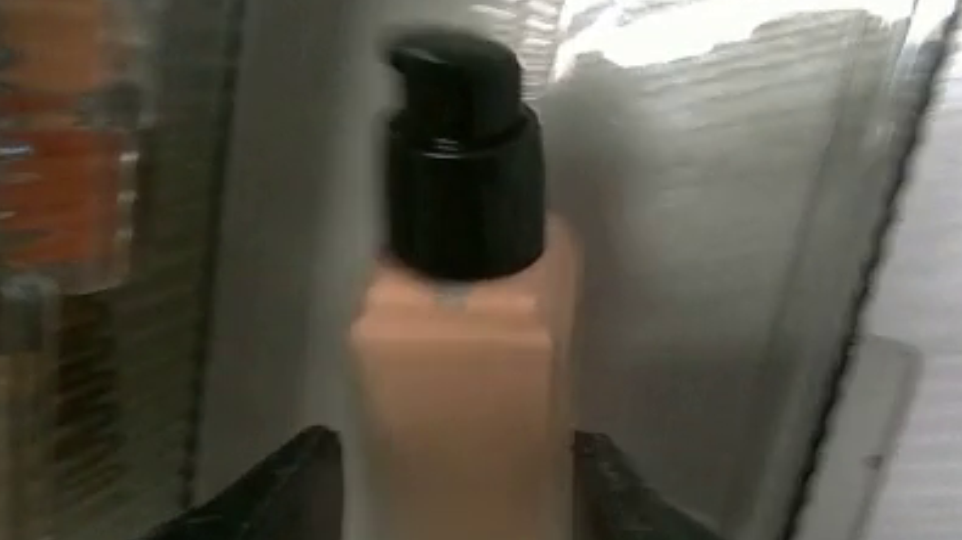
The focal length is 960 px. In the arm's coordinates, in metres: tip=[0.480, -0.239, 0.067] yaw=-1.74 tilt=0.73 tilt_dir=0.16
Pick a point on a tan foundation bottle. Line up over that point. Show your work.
Tan foundation bottle: pixel (454, 409)
Spot straight below the gripper: (454, 452)
Gap right in the picture: about 0.003 m
Gap up in the picture: about 0.009 m
Picture right, in the arm's axes = (cos(yaw), sin(yaw)) = (cos(-1.74), sin(-1.74)) = (-0.168, -0.986)
Picture up, in the arm's axes = (-sin(yaw), cos(yaw)) = (0.986, -0.168)
Move = gap right * picture right + gap up * picture up = 0.003 * (-0.168, -0.986) + 0.009 * (0.986, -0.168) = (0.008, -0.004) m
Goal = tip + move = (0.480, -0.239) + (0.008, -0.004) = (0.488, -0.243) m
Length of the move = sqrt(0.008^2 + (-0.004)^2) = 0.009 m
Already lined up (within 0.02 m)? 0.009 < 0.02, so yes
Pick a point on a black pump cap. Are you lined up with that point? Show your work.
Black pump cap: pixel (459, 154)
Spot straight below the gripper: (454, 452)
Gap right in the picture: about 0.006 m
Gap up in the picture: about 0.046 m
Picture right, in the arm's axes = (cos(yaw), sin(yaw)) = (cos(-1.74), sin(-1.74)) = (-0.168, -0.986)
Picture up, in the arm's axes = (-sin(yaw), cos(yaw)) = (0.986, -0.168)
Move = gap right * picture right + gap up * picture up = 0.006 * (-0.168, -0.986) + 0.046 * (0.986, -0.168) = (0.044, -0.014) m
Goal = tip + move = (0.480, -0.239) + (0.044, -0.014) = (0.524, -0.253) m
Length of the move = sqrt(0.044^2 + (-0.014)^2) = 0.046 m
Lined up (within 0.02 m)? 0.046 >= 0.02, so no
